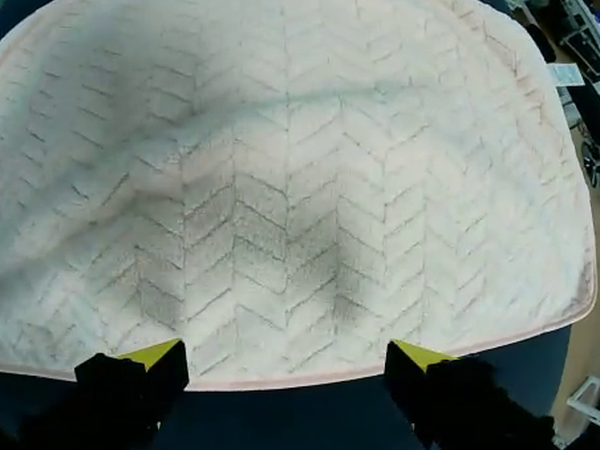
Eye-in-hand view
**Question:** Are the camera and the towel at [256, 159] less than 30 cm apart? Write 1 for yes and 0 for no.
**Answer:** 1

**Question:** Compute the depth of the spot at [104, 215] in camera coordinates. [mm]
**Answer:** Around 120 mm.

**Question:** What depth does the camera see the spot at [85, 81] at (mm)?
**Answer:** Around 125 mm.

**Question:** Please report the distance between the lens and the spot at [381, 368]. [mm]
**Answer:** Around 135 mm.

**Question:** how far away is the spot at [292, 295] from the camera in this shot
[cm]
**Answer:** Around 13 cm.

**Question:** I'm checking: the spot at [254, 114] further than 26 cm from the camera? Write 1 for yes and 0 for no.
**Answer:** 0

